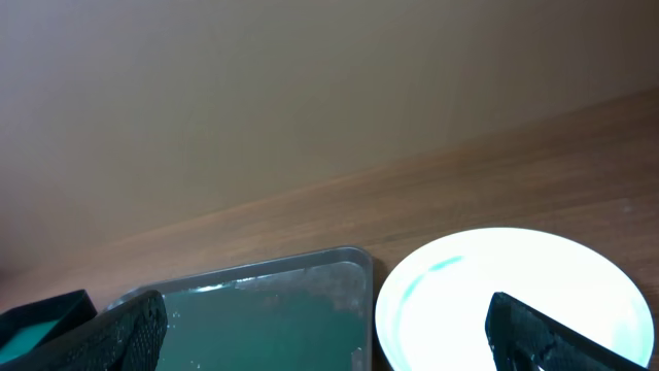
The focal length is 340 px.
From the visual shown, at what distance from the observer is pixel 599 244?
29.9 centimetres

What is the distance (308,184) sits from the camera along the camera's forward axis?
64.1 cm

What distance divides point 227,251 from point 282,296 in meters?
0.179

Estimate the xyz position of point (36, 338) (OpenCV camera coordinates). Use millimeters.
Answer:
(-426, 227, 487)

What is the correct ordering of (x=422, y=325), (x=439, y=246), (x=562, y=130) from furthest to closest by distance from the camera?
(x=562, y=130), (x=439, y=246), (x=422, y=325)

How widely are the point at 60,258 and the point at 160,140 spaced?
42.2 centimetres

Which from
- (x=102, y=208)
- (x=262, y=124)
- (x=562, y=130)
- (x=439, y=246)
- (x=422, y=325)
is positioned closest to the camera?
(x=422, y=325)

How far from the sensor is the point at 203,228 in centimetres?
63.9

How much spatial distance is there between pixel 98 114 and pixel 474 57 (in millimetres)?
664

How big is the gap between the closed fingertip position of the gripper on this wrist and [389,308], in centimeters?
22.2

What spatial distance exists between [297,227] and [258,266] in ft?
0.327

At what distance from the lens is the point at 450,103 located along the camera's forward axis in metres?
0.549

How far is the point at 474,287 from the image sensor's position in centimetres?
30.1

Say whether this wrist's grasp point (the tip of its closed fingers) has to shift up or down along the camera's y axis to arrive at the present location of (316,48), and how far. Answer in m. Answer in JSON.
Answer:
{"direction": "up", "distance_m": 0.249}

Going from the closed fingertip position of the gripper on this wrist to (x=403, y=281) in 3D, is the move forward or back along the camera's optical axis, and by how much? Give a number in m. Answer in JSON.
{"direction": "forward", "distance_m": 0.223}

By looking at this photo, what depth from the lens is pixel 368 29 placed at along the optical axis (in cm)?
50.8

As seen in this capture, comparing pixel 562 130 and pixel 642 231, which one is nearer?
pixel 642 231

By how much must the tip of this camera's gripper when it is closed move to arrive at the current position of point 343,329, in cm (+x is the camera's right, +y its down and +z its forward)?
(1.6, 10.2, 22.0)

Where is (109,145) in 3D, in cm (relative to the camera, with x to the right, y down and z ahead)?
(-42.2, -7.5, 64.5)

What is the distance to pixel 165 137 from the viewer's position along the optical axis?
0.625m

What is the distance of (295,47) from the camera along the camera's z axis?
52.9 centimetres

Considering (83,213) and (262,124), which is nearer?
(262,124)

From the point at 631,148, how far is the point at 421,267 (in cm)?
31.1

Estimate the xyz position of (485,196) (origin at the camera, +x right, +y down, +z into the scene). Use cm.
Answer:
(20.0, 1.5, 41.9)

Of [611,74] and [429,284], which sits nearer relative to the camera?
[429,284]

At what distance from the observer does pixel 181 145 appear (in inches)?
24.81

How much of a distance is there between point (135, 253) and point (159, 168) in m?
0.171
